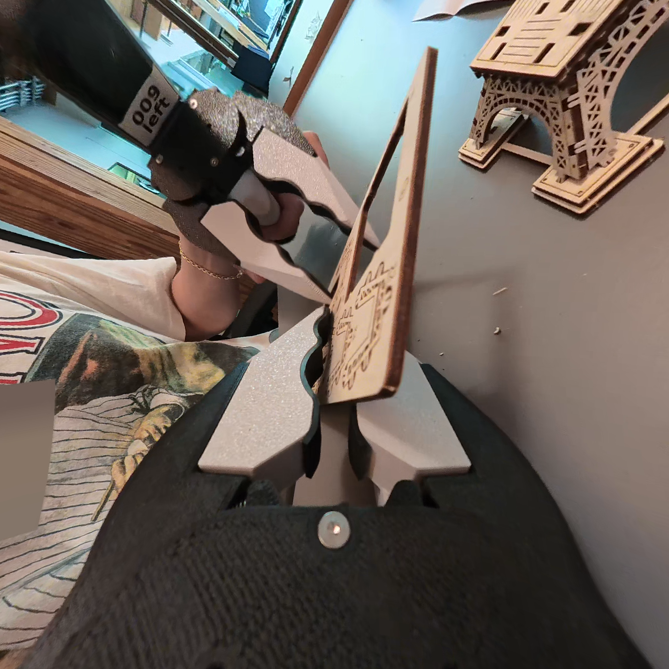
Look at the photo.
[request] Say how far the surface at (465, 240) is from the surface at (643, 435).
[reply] 9.7 cm
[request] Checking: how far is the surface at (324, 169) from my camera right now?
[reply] 16.2 cm
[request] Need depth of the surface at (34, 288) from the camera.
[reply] 28.2 cm
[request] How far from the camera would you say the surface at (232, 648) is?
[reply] 3.8 cm
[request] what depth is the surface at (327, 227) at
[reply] 27.5 cm
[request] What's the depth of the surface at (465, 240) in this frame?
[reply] 13.6 cm
